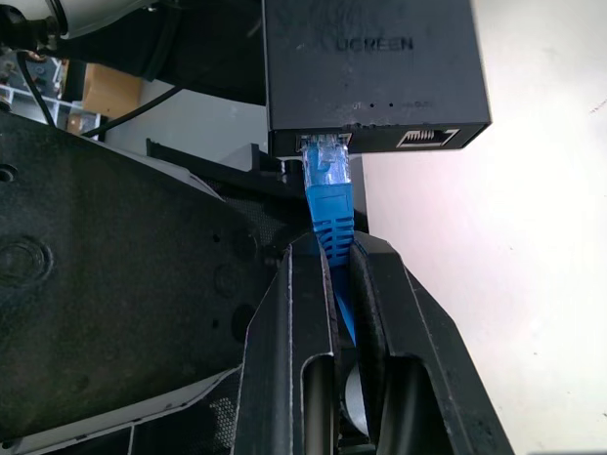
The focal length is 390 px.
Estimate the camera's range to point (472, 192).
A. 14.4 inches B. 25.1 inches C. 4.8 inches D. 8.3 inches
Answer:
D
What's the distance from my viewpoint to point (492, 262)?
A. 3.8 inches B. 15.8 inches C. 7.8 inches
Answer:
C
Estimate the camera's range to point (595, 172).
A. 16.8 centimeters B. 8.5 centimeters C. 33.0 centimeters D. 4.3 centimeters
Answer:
A
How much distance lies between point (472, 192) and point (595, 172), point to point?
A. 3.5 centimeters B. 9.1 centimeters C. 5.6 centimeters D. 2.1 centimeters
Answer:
C
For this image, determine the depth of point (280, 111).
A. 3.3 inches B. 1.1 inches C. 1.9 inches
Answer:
A
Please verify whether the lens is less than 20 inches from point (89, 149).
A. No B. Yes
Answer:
B
